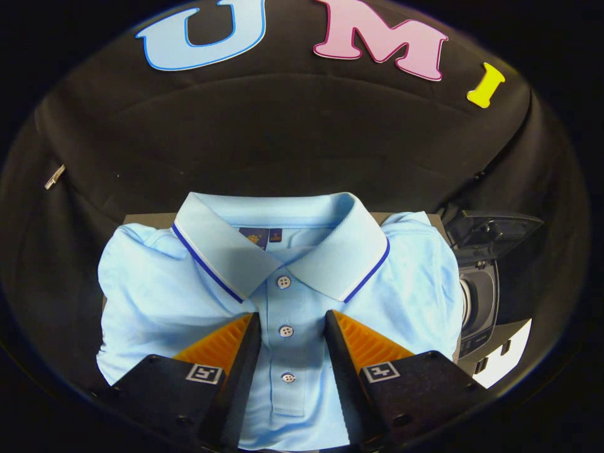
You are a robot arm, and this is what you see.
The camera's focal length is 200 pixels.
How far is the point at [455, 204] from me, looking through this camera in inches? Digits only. 36.8
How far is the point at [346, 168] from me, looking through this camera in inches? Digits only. 28.2
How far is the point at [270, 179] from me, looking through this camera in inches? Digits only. 29.2
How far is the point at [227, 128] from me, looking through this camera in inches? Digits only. 19.2
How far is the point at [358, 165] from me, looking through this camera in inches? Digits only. 27.5
